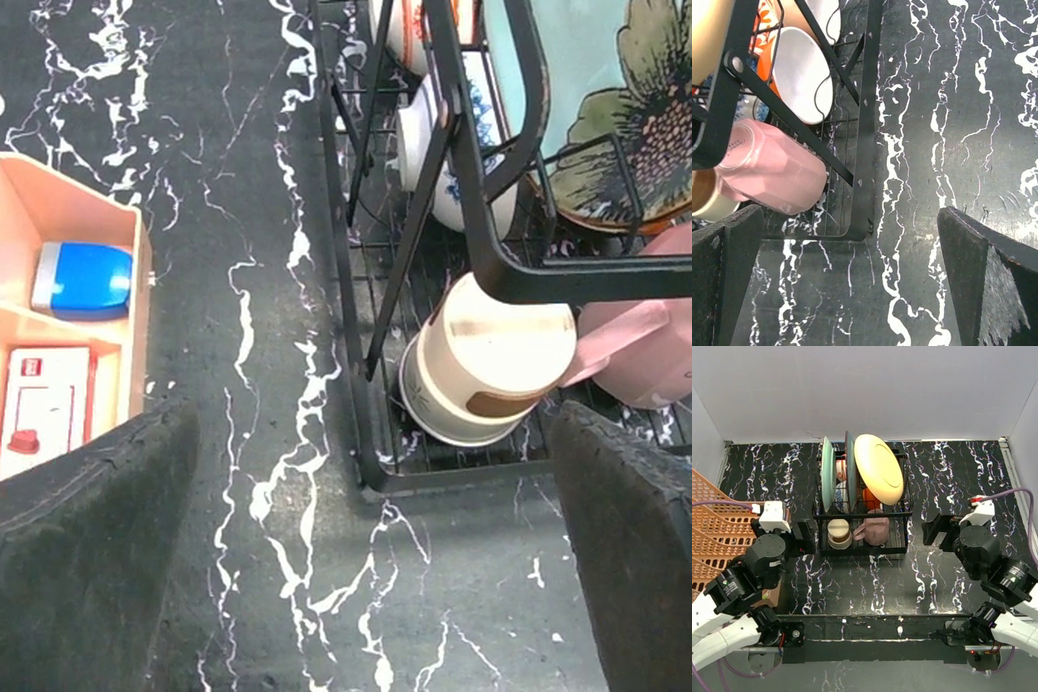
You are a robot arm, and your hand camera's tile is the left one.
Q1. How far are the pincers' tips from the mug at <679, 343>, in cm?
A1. 23.1cm.

